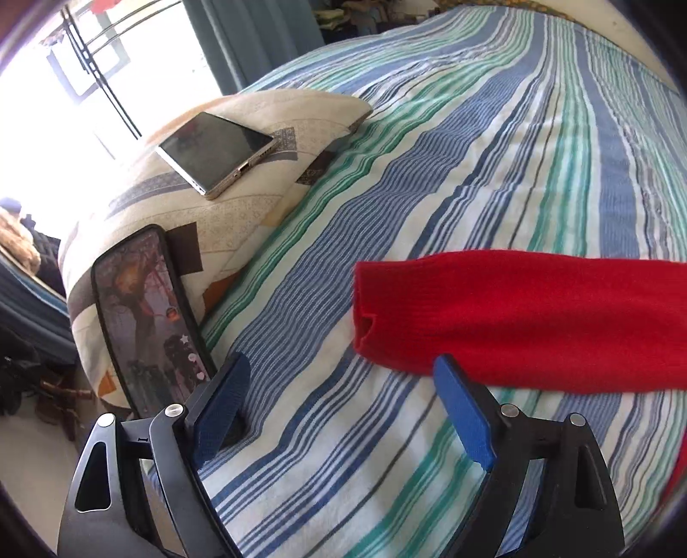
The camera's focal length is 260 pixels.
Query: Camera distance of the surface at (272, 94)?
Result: Around 22.5 centimetres.
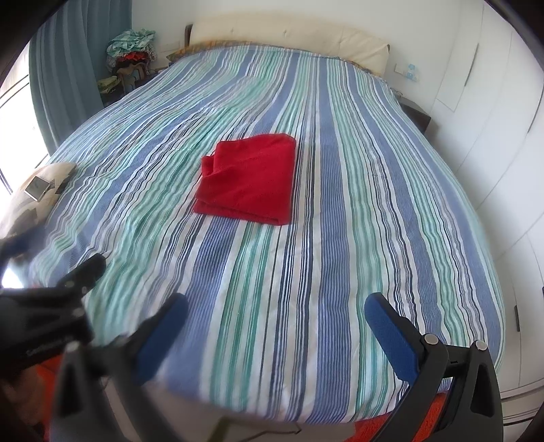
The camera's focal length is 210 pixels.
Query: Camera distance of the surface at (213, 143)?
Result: Around 52.2 centimetres.
